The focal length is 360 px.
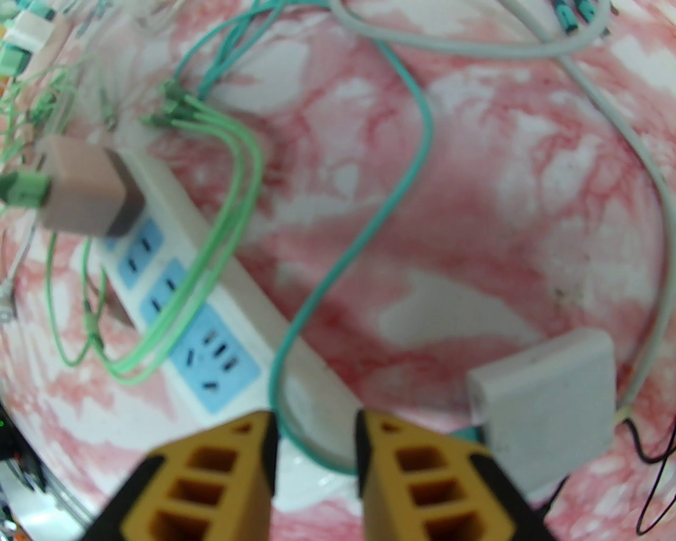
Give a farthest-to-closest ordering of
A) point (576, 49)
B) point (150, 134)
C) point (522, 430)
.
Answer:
point (150, 134) > point (576, 49) > point (522, 430)

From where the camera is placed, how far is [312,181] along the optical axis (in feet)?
0.475

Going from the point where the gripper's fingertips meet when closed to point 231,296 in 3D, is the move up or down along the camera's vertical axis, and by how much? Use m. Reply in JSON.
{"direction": "up", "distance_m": 0.034}

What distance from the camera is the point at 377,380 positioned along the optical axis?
132mm

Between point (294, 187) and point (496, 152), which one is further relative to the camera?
point (294, 187)

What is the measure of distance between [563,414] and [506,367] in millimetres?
28

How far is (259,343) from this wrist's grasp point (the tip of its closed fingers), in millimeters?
41

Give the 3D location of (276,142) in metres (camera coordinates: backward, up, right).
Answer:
(-0.152, 0.051, -0.018)

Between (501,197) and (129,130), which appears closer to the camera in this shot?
(501,197)

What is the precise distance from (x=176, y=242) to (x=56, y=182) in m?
0.056

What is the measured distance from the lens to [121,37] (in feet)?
0.689

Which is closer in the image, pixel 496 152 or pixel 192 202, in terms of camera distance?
pixel 496 152

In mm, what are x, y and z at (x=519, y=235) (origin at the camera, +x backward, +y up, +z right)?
(-116, 8, 76)

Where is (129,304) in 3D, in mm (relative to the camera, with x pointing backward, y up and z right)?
(-141, -21, -85)

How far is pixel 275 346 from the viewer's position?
0.393 ft

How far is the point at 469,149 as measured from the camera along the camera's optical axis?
0.123 m

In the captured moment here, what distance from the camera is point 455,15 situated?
12.5cm

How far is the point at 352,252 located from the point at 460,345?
0.181ft

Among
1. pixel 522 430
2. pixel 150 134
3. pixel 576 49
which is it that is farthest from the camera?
pixel 150 134

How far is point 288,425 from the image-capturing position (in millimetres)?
110

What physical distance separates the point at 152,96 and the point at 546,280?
0.754 feet

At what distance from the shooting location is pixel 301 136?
0.148m

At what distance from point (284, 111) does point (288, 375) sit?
0.113 m

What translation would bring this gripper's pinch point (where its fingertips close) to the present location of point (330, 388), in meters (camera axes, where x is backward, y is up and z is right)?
(-0.033, 0.001, 0.003)

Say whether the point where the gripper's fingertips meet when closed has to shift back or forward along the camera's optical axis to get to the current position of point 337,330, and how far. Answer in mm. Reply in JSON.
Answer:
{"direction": "forward", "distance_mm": 48}

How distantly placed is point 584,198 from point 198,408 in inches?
6.93

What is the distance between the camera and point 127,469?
0.183 meters
